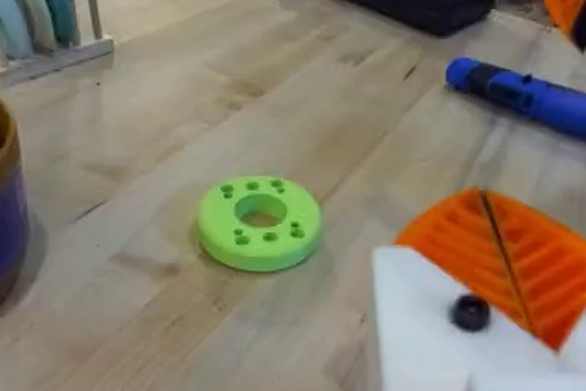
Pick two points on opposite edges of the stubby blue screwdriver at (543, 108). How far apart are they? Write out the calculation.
Real size ≈ 4.5 cm
Edges: (538, 123), (552, 82)
Size in the image = sqrt((552 - 538)^2 + (123 - 82)^2) = 43 px
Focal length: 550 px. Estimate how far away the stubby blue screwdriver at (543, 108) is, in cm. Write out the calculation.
Distance = focal length * real size / size in the image = 550 * 4.5 / 43 = 57.6 cm
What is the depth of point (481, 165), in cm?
52.8
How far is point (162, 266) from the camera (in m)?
0.37
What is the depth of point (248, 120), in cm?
53.0
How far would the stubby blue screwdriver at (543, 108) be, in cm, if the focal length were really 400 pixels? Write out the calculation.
Distance = focal length * real size / size in the image = 400 * 4.5 / 43 = 41.9 cm
